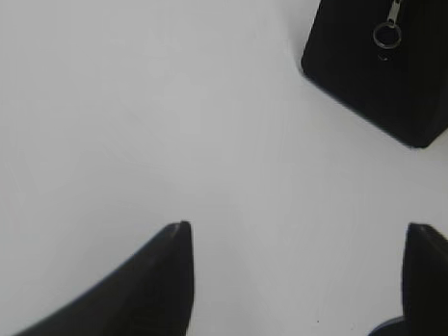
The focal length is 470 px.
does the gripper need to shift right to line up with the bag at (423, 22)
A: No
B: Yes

B: Yes

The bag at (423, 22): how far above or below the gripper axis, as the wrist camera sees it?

0.020 metres up

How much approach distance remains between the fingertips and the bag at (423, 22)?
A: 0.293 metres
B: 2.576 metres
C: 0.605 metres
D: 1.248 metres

A: 0.293 metres

